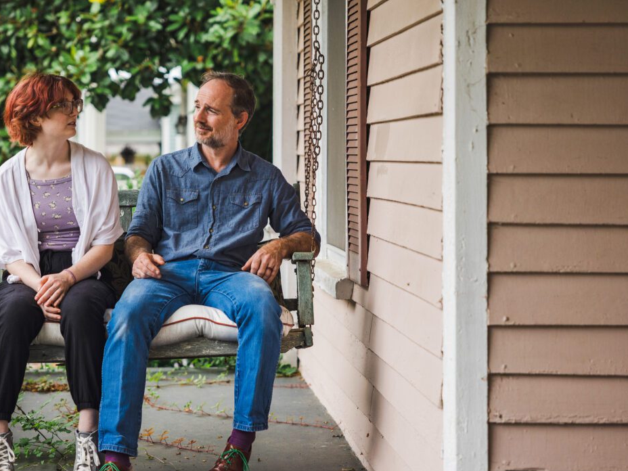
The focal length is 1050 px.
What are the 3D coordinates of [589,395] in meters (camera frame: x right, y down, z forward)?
(0.68, 0.39, 2.62)

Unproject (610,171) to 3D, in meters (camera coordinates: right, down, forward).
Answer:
(0.71, -0.15, 2.58)

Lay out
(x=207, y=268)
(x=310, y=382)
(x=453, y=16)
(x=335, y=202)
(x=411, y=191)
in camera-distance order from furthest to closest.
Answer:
(x=310, y=382) → (x=335, y=202) → (x=207, y=268) → (x=411, y=191) → (x=453, y=16)

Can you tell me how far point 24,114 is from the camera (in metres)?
3.56

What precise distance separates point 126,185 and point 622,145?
232 inches

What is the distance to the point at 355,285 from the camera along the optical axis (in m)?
3.88

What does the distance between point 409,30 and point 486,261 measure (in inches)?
30.6

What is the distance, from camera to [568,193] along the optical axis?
8.50 ft

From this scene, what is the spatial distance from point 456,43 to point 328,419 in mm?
2384

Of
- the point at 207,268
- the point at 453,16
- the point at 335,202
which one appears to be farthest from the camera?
the point at 335,202

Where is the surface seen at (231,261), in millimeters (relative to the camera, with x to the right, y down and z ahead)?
(-293, 92, 3710)

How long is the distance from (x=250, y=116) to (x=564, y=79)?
157cm

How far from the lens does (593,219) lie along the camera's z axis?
259 centimetres

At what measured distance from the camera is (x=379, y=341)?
3491mm

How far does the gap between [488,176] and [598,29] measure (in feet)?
1.45

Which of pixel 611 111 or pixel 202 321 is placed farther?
pixel 202 321

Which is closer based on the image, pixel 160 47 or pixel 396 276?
pixel 396 276

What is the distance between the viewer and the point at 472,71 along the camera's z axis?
2.54m

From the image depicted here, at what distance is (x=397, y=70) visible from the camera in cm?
314

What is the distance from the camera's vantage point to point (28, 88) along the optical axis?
358 cm

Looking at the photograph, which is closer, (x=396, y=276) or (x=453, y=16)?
(x=453, y=16)

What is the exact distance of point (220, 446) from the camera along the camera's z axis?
13.4ft

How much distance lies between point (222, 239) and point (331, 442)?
3.21ft
